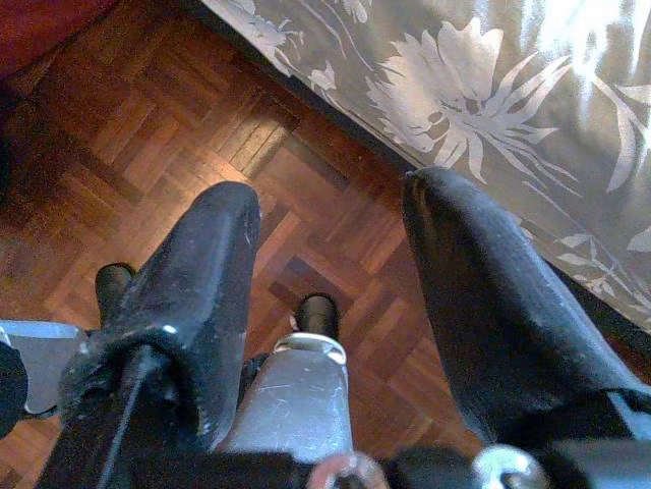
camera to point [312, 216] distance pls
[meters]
0.66 m

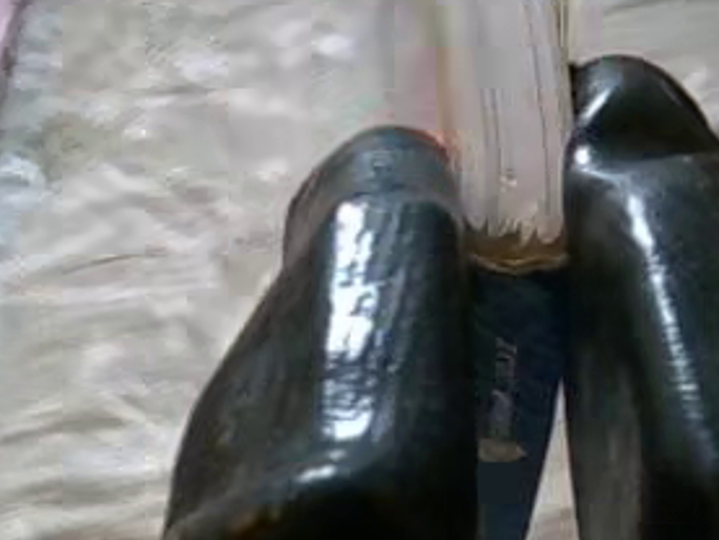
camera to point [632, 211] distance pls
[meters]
0.07 m

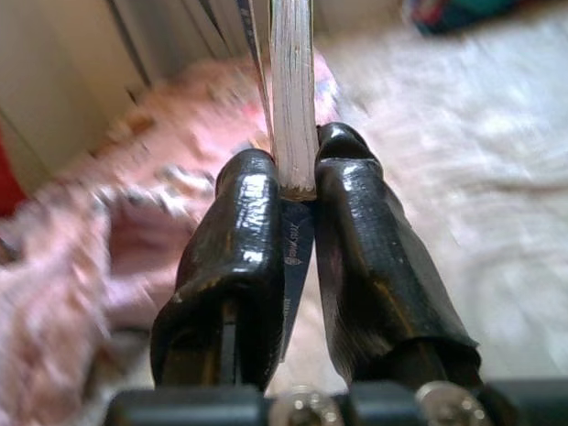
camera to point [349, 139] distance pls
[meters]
0.08 m

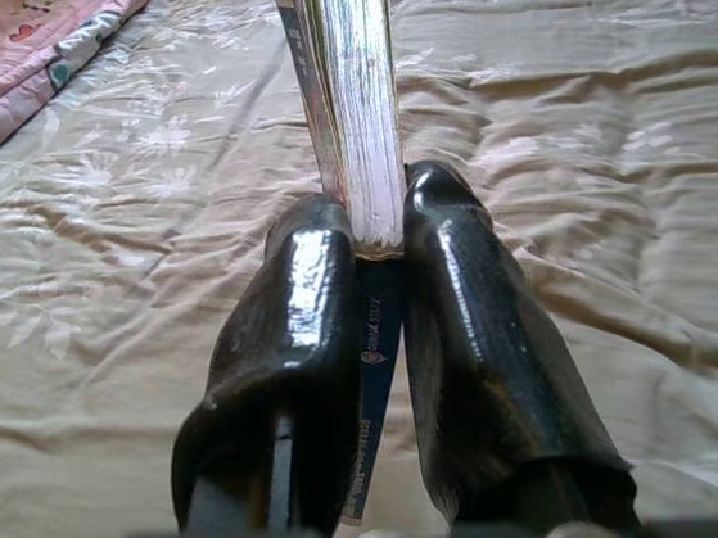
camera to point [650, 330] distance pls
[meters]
0.34 m

